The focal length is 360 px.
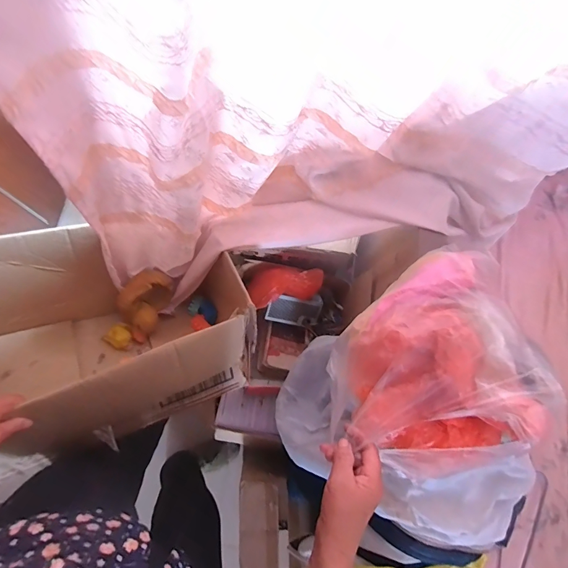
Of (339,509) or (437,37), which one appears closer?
(339,509)

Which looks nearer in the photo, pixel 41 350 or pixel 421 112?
pixel 421 112

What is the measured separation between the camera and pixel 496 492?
54.3 cm

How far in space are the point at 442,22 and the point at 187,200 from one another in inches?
19.27

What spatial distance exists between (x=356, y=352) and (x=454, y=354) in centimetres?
12.1

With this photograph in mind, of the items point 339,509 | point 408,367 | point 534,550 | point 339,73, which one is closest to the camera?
point 339,509

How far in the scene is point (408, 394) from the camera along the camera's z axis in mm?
441

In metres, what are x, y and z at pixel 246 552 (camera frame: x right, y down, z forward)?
(-0.090, 0.646, 0.861)

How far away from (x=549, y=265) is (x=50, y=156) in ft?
3.415

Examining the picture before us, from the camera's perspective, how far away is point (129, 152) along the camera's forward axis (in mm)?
617

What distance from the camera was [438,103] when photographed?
63.3 centimetres

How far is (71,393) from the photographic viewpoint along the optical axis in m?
0.531

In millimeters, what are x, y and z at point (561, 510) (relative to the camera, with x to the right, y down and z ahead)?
(572, 467, 737)

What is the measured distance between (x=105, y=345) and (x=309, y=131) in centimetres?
68.4

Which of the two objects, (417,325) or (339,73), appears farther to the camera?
(339,73)

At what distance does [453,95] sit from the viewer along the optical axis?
1.947ft

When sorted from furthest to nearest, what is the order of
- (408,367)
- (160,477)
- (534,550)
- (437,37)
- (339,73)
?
(160,477)
(534,550)
(339,73)
(437,37)
(408,367)

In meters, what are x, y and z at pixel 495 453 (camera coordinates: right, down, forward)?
(0.245, 0.197, 0.415)

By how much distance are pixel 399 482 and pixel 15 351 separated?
0.849 meters

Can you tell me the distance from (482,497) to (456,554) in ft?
0.333

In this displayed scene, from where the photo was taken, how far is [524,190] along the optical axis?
77.2cm

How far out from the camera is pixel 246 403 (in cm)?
106.7

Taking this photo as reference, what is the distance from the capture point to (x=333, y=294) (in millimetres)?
1106
